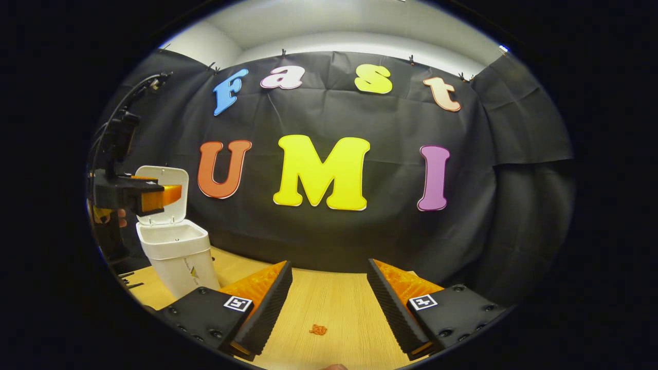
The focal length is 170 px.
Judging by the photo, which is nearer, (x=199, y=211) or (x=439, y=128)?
(x=439, y=128)

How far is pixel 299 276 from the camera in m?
0.602

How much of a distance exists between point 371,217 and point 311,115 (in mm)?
531

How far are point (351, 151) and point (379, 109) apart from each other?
264 mm

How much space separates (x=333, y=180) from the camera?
0.615m

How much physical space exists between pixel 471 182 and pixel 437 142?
281mm

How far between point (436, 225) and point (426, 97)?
0.696 m

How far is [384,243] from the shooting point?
24.36 inches

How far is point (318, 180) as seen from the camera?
2.019ft

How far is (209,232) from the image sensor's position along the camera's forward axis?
2.153 ft

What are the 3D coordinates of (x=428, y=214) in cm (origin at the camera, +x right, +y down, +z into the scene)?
(40.9, 11.9, 59.3)

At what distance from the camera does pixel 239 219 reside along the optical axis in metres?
0.641

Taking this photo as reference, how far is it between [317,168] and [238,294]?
0.568 m

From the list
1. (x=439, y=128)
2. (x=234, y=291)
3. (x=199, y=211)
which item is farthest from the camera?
(x=199, y=211)

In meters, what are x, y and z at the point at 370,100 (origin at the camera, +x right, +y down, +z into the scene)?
(0.177, -0.447, 0.612)

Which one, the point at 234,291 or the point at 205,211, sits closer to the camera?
the point at 234,291

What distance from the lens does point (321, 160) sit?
61.7 cm

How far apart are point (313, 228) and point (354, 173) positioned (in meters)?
0.290

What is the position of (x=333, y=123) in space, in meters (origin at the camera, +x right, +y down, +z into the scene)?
(0.009, -0.307, 0.616)

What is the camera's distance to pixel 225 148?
647 millimetres

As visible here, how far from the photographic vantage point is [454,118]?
22.38 inches

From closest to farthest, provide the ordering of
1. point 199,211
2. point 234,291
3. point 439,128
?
point 234,291 < point 439,128 < point 199,211

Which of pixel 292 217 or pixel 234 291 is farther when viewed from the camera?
pixel 292 217
